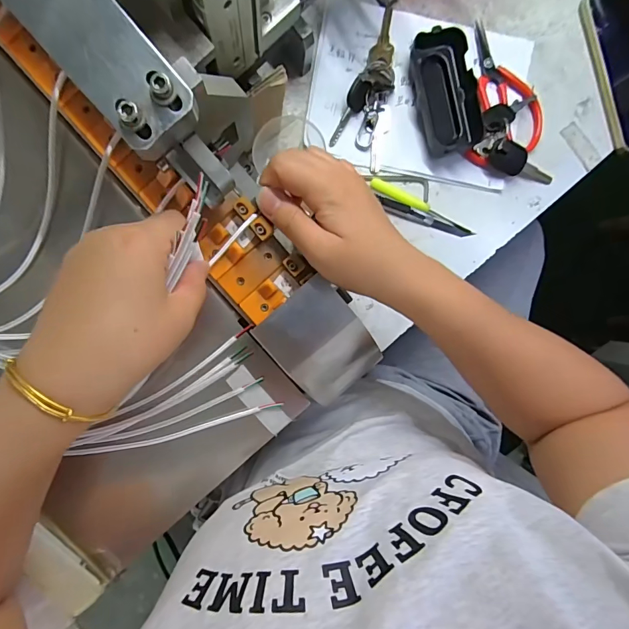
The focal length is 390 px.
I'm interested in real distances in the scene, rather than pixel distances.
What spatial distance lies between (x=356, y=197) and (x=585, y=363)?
0.213 meters

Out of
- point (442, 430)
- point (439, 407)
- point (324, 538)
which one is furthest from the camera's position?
point (439, 407)

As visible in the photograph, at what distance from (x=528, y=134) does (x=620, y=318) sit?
1.161m

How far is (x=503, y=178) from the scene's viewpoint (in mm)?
426

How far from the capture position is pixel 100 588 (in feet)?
0.912

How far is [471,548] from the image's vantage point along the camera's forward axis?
0.182 metres

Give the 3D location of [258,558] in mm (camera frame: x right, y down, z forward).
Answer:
(-30, 128, 196)

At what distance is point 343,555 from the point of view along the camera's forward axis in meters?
0.191

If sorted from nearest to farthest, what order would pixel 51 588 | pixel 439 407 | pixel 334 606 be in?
pixel 334 606 → pixel 51 588 → pixel 439 407

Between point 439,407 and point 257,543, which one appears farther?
point 439,407

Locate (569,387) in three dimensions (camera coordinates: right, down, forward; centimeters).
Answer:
(18.4, 5.4, 29.5)

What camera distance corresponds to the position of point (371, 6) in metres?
0.410

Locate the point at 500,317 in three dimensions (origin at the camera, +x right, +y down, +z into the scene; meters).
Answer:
(0.133, 0.003, 0.292)

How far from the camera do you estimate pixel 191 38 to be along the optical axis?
0.237 m

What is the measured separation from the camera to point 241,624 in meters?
0.169

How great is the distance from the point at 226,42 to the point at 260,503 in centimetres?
29.4

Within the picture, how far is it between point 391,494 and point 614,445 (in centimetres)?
16.4

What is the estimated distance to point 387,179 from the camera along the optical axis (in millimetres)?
416

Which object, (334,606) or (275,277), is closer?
(334,606)

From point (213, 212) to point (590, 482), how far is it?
31.3cm

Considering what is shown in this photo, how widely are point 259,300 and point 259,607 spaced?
0.589 feet

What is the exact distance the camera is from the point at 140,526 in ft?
1.223

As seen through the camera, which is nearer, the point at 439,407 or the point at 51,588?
the point at 51,588
